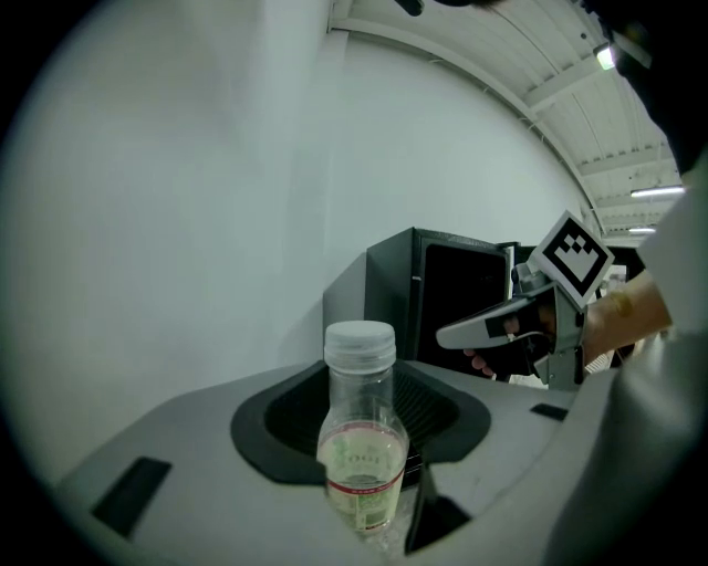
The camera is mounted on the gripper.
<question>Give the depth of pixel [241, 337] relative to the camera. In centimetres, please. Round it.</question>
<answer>~51 centimetres</answer>
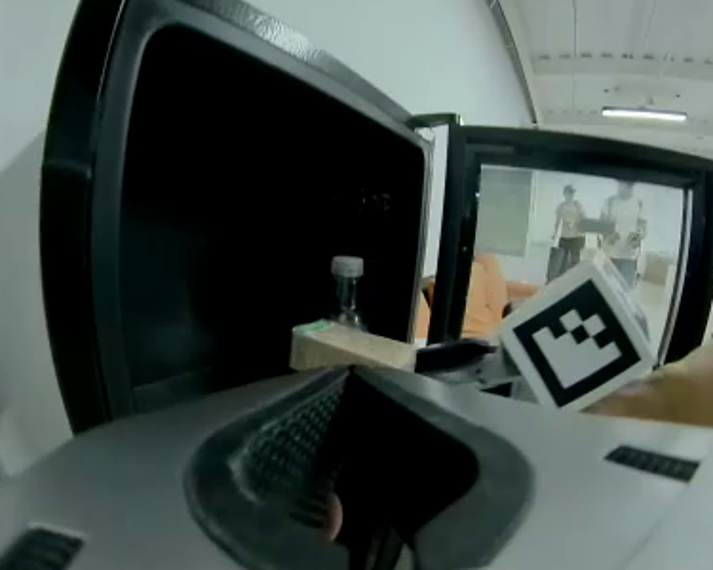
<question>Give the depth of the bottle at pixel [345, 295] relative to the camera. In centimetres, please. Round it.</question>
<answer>~36 centimetres</answer>
